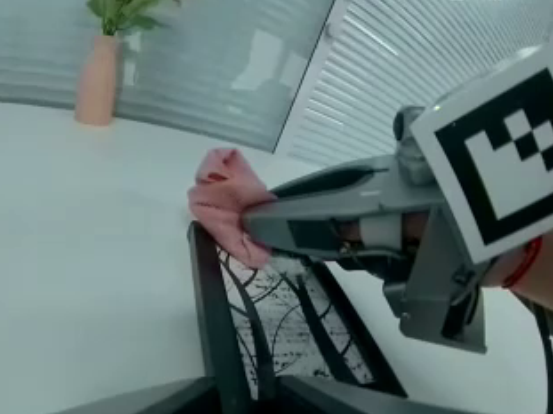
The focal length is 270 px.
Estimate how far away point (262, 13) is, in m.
0.388
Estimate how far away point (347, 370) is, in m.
0.138
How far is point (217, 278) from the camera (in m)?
0.162
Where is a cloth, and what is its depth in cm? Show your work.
Position in the image: (224, 199)
Edge pixels: (211, 233), (262, 183)
Size in the image = sqrt((262 - 211)^2 + (233 - 183)^2) = 71 px
Real size ≈ 5.0 cm
Distance from the camera = focal length * real size / size in the image = 270 * 5.0 / 71 = 19.0 cm
